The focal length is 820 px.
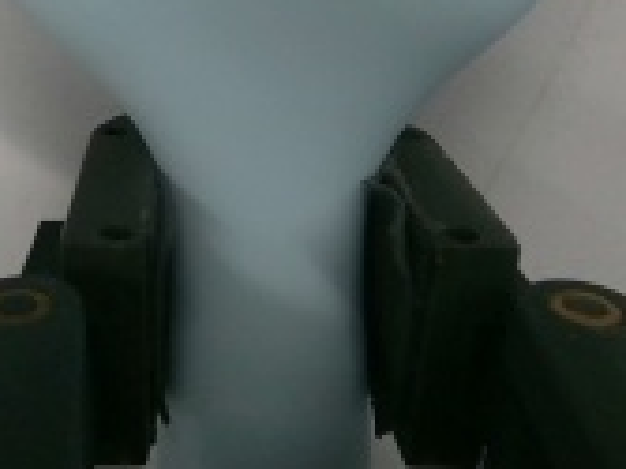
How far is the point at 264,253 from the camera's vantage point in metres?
0.077

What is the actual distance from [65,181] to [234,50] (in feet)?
0.169

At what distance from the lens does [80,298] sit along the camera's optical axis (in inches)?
2.75

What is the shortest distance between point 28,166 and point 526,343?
6.9 cm

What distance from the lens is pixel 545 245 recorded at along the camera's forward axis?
0.389 ft

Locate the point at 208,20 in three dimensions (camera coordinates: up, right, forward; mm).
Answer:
(17, -8, 64)

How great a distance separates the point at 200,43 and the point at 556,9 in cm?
7.0

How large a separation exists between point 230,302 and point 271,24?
2.9 cm

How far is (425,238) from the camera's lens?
74 mm

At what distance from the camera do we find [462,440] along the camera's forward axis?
0.082m

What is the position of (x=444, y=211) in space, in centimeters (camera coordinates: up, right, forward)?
(0.2, 1.2, 7.7)

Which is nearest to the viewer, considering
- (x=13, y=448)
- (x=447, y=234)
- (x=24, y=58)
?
(x=13, y=448)

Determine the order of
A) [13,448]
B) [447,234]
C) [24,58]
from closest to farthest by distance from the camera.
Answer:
[13,448]
[447,234]
[24,58]

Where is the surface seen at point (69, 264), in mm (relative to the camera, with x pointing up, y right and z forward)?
(-3, -22, 71)

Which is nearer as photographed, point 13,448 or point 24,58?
point 13,448

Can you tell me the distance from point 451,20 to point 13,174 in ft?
0.213

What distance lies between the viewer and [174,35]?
2.55 inches

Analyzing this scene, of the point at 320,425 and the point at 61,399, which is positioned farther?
the point at 320,425

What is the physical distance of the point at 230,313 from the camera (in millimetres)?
81

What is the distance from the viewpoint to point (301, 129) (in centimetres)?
6.9

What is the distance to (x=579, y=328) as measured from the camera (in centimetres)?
7.2
